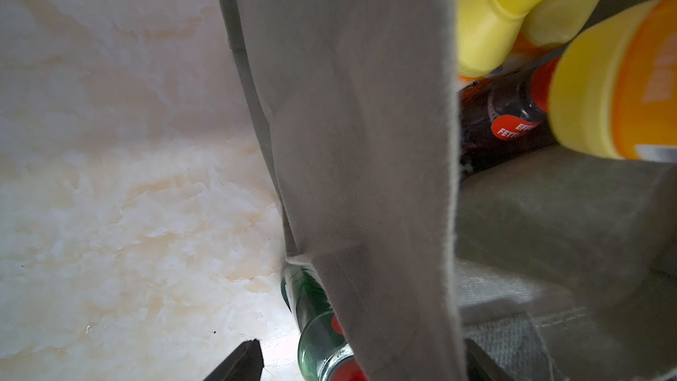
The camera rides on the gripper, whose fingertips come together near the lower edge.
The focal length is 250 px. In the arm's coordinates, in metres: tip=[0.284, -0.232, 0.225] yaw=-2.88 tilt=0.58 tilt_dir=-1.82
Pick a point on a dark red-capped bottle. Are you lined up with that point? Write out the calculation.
Dark red-capped bottle: at (322, 349)
Spot straight below the gripper: (320, 299)
Error right in the picture ≈ -0.003 m
Error up in the picture ≈ -0.021 m
Picture right, in the arm's axes = (cos(yaw), sin(yaw)) = (cos(-2.88), sin(-2.88)) = (-0.966, -0.259)
Picture up, in the arm's axes = (-sin(yaw), cos(yaw)) = (0.259, -0.966)
Move = error right * picture right + error up * picture up = -0.003 * (-0.966, -0.259) + (-0.021) * (0.259, -0.966) = (-0.003, 0.021) m
New position = tip + move = (0.284, -0.232) + (-0.003, 0.021) = (0.281, -0.211) m
Distance to move = sqrt((-0.003)^2 + 0.021^2) = 0.021 m
Lined up (within 0.02 m)? 0.021 >= 0.02, so no
